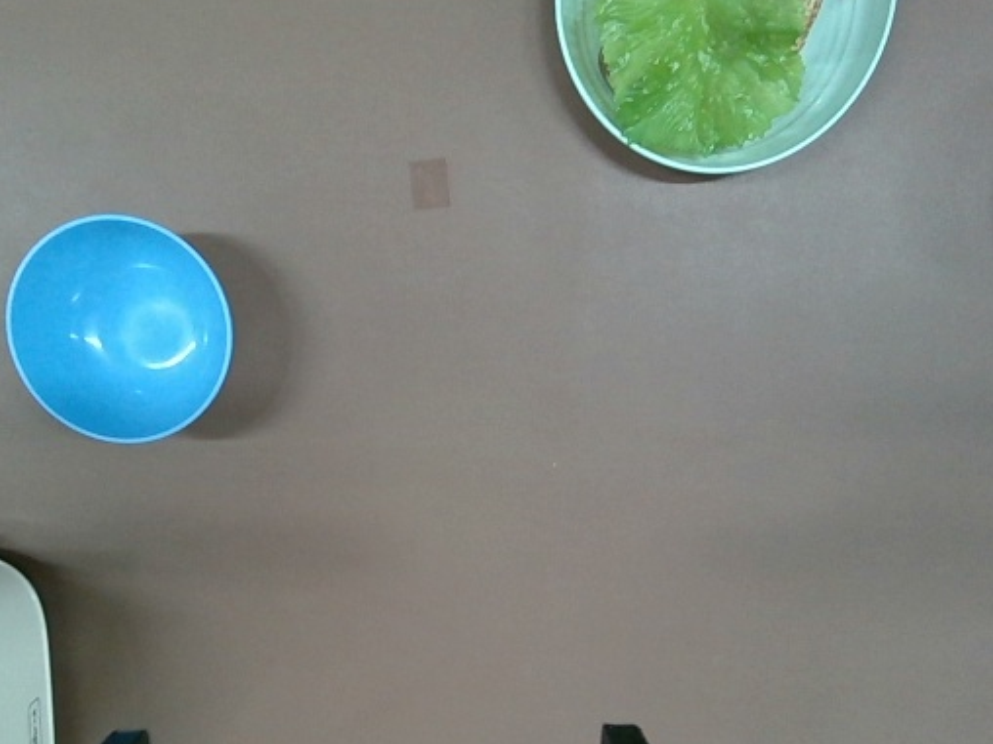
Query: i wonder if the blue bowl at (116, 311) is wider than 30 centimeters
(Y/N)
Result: N
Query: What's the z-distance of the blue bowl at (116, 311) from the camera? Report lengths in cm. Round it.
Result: 49 centimeters
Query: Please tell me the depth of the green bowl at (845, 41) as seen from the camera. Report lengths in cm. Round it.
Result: 45 centimeters
